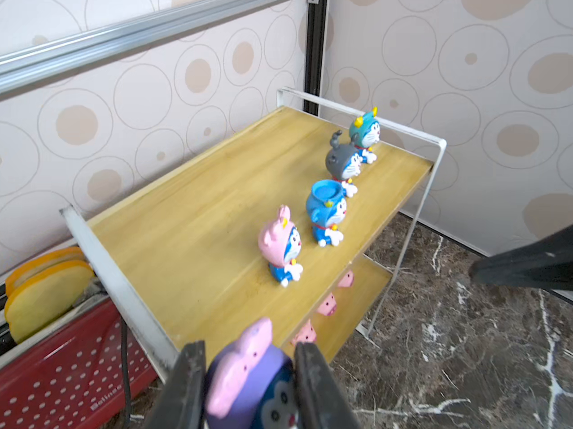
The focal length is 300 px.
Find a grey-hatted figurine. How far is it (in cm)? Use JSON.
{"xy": [343, 159], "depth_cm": 24.8}
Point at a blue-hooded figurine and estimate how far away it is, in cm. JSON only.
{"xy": [325, 202], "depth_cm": 20.9}
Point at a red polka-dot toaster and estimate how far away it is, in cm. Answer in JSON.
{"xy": [35, 393], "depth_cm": 34.3}
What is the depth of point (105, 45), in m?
0.407
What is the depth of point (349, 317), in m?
0.371
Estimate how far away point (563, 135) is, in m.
0.485
